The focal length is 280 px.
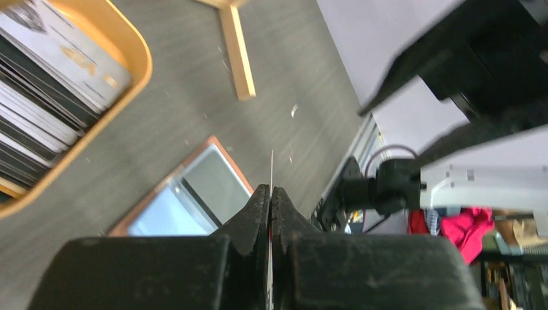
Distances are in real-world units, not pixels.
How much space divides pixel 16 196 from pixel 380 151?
73.3 cm

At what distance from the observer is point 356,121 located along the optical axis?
67.4 centimetres

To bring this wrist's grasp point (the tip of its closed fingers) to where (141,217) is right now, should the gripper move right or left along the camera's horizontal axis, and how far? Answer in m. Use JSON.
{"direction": "left", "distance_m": 0.113}

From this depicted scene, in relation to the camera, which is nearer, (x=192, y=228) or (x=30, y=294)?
(x=30, y=294)

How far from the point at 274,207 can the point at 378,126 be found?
0.732 meters

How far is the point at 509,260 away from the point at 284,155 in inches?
200.14

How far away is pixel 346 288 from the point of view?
0.030 metres

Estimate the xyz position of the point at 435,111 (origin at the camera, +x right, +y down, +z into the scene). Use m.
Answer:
(0.391, -0.110, 0.672)

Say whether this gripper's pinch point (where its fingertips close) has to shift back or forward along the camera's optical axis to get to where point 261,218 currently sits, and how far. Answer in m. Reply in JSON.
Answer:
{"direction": "back", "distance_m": 0.054}

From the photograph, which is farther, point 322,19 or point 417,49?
point 322,19

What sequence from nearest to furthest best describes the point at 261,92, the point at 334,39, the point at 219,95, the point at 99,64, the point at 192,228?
the point at 99,64 < the point at 192,228 < the point at 219,95 < the point at 261,92 < the point at 334,39

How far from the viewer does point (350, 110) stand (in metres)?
0.659

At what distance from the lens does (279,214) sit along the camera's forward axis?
0.099 m

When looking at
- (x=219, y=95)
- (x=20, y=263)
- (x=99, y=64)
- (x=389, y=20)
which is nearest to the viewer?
(x=20, y=263)

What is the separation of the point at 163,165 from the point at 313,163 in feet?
0.914

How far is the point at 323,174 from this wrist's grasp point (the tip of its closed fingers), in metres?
0.378

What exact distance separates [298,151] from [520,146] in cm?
52.2

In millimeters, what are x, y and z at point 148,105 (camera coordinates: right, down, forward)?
(-128, -52, 284)

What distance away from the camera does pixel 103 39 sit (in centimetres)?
25.1

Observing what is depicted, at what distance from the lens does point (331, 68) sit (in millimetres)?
624

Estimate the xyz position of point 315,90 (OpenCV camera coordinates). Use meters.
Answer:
(0.081, -0.131, 0.548)

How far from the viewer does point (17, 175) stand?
18.3 cm

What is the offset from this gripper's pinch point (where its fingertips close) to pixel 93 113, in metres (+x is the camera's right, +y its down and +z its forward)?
(-0.142, -0.052, 0.072)

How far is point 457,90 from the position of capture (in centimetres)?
22.5

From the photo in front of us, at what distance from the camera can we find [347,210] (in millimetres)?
525

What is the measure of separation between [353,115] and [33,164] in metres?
0.606

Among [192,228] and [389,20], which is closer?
[192,228]
